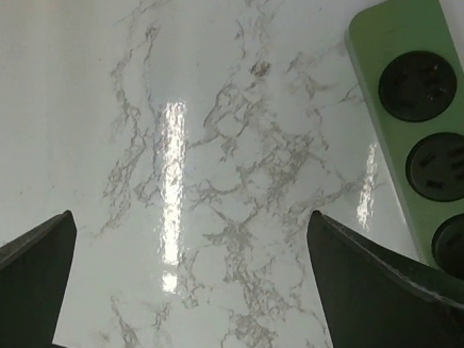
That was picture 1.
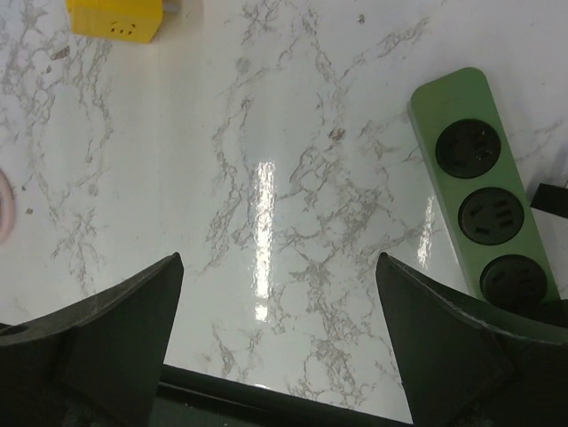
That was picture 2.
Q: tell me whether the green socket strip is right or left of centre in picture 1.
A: Right
